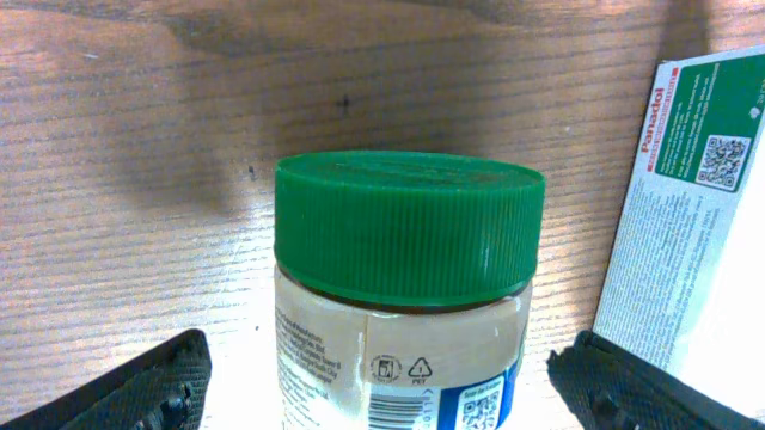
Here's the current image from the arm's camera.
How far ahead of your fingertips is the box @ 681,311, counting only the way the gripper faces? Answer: 0.7 in ahead.
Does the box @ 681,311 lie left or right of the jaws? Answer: Right, no doubt.
